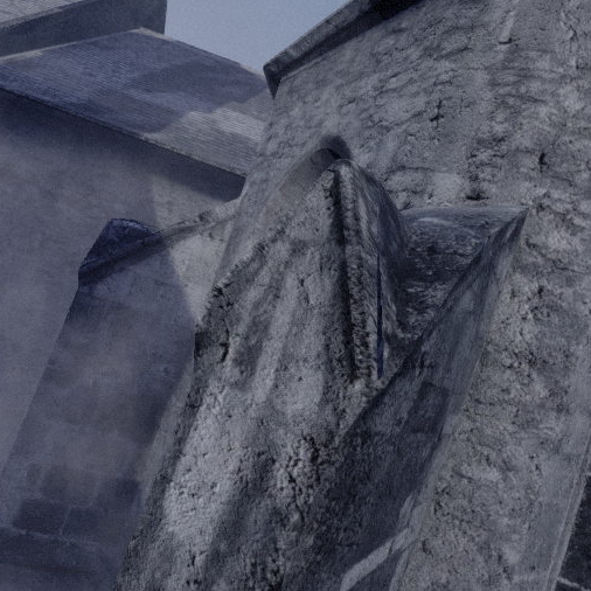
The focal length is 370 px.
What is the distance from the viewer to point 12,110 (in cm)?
748

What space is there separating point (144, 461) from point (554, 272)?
3.76 metres

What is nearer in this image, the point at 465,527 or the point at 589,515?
the point at 465,527

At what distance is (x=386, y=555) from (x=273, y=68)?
4522 mm

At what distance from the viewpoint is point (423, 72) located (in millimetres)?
2464

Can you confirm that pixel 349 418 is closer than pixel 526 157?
Yes

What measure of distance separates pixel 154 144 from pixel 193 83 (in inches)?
152

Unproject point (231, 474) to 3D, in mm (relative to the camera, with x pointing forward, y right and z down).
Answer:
(961, -162, 466)

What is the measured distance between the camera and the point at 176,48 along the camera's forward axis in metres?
11.2

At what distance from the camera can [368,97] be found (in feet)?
9.28

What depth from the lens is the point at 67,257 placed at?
7094mm

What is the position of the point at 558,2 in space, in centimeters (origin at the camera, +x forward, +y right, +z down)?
(209, 150, -166)

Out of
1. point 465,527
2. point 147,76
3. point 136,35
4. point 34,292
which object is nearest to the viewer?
point 465,527

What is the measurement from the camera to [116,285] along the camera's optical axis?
3636mm

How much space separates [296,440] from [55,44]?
458 inches

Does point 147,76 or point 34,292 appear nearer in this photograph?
point 34,292

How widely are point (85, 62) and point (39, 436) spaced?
343 inches

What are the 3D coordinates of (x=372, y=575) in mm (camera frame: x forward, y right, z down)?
(1278, 276, 1004)

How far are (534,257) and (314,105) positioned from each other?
2376mm

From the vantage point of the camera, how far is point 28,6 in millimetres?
9295

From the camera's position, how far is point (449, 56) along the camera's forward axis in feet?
7.67

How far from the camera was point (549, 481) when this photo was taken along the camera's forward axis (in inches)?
67.3

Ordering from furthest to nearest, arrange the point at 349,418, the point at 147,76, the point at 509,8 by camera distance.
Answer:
1. the point at 147,76
2. the point at 509,8
3. the point at 349,418
